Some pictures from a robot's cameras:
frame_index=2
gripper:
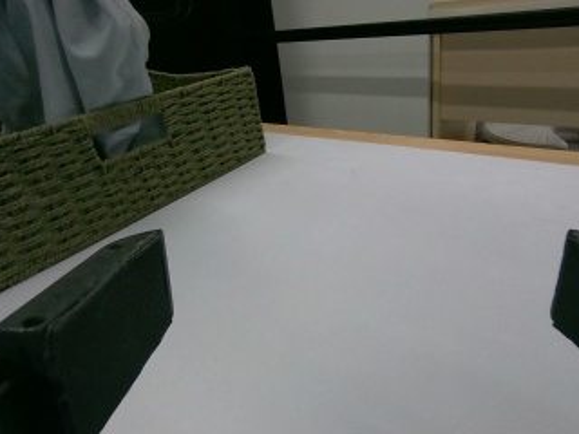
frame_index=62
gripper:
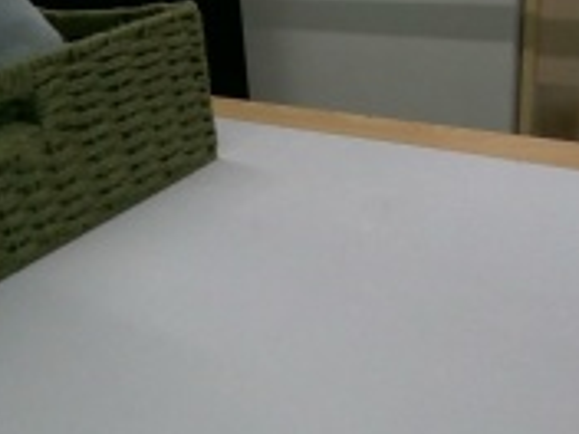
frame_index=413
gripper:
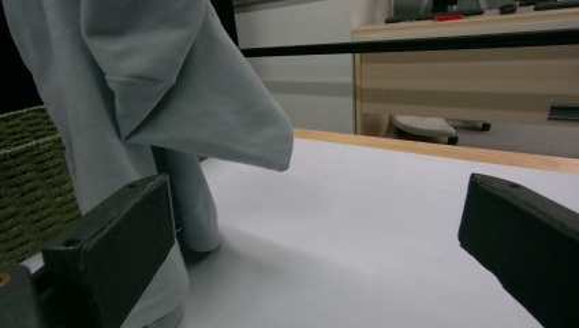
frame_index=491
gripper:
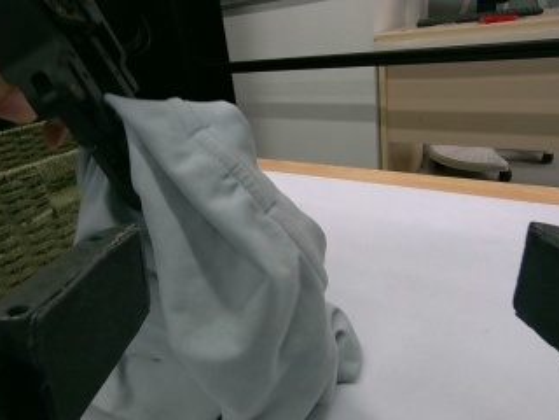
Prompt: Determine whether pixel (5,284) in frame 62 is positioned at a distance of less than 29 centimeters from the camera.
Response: no

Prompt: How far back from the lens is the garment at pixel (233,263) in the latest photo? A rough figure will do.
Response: 17 centimeters

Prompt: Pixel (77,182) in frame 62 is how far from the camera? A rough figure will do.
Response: 46 centimeters

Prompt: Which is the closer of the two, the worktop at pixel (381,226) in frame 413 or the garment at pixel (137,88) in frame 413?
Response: the garment

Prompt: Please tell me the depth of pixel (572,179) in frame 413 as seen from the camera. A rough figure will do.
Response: 35 centimeters

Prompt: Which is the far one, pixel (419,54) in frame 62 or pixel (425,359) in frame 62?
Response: pixel (419,54) in frame 62

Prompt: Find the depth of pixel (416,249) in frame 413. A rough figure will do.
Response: 28 centimeters

